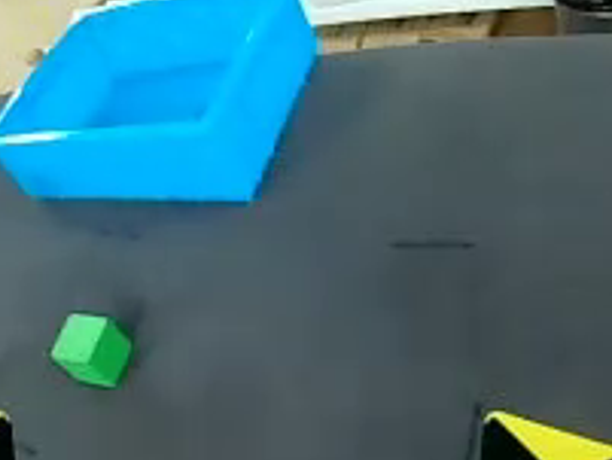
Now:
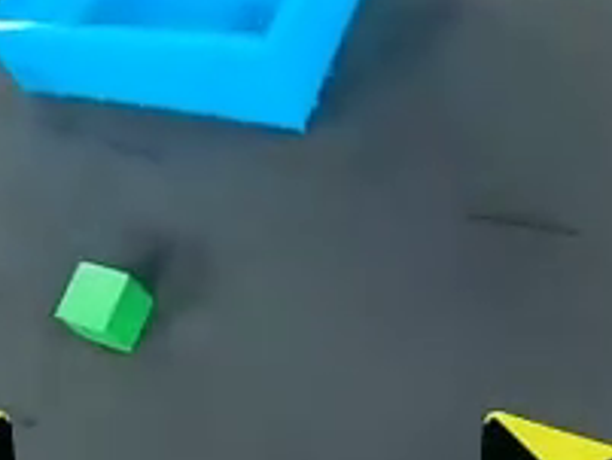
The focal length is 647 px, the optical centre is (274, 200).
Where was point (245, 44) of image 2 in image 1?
[190, 125]
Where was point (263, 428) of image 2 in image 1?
[220, 434]
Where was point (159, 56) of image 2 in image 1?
[130, 146]
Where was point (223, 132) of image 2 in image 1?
[191, 208]
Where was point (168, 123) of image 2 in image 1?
[147, 207]
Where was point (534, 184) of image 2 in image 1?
[445, 211]
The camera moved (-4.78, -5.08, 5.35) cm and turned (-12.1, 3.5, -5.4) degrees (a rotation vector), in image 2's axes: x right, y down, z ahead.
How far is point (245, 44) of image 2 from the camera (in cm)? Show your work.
Same point in image 1: (190, 125)
Lens distortion: small
Without the rotation = (190, 125) rotated by (12.1, -3.5, 5.4) degrees = (159, -31)
Disparity in x = 159 - 245 = -86 px
Pixels from centre = 159 - 274 = -115 px
Depth = (focal length * move right - pixels from centre * move ahead) / disparity = (647 * (-4.78) - (-115) * 5.35) / (-86) = (-3092.66 - (-615.25)) / (-86) = -2477.41 / (-86) = 28.8 cm
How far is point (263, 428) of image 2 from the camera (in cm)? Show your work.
Same point in image 1: (220, 434)
Lens distortion: too large to triangulate
Depth by eye: about 26.2 cm
